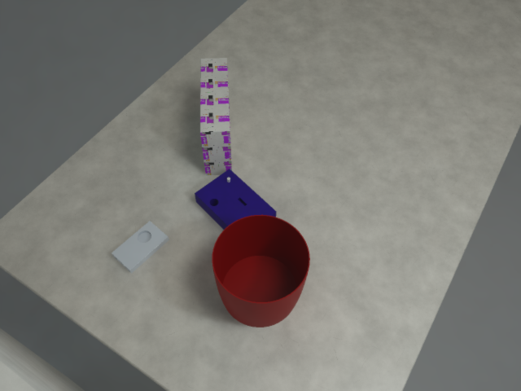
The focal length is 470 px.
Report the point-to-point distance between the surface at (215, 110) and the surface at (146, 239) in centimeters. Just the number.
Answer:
34.0
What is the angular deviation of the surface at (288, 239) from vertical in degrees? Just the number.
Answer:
2
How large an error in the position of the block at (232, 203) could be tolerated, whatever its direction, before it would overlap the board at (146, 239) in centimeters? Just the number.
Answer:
11.2
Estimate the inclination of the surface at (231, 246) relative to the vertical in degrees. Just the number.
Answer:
3
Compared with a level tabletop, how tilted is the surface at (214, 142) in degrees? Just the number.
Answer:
90
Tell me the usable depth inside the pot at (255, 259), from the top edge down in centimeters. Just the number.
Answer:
15.9
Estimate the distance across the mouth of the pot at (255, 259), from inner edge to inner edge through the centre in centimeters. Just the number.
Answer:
18.2
